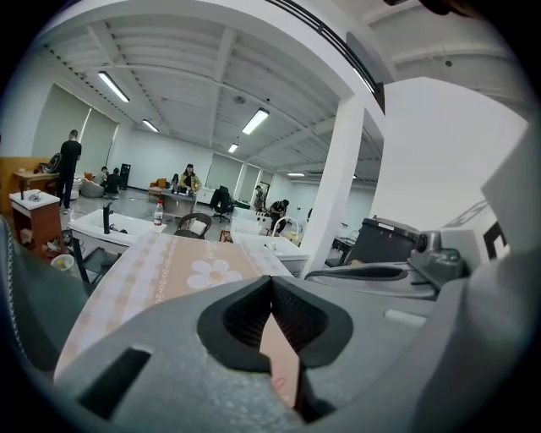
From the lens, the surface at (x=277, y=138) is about 3367 millimeters away.
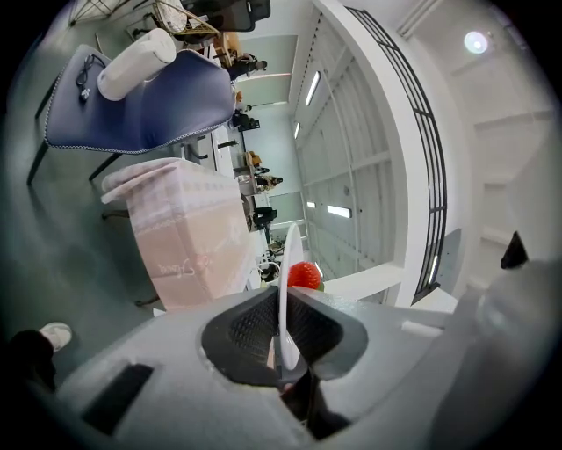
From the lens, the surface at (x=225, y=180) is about 710 millimeters away.
